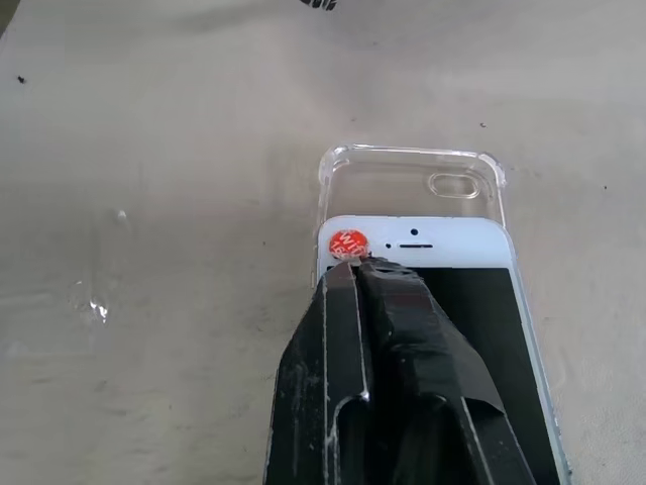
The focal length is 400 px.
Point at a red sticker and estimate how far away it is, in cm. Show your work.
Location: (348, 243)
Endpoints: (329, 244), (367, 244)
Apparent size = 367 - 329 = 38 px
Real size ≈ 1.1 cm
Depth = focal length · real size / apparent size = 400 · 1.1 / 38 = 11.6 cm
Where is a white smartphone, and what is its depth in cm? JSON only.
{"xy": [462, 257], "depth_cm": 10.8}
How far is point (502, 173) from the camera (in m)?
0.14
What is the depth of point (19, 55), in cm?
15.1
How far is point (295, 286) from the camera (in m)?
0.12
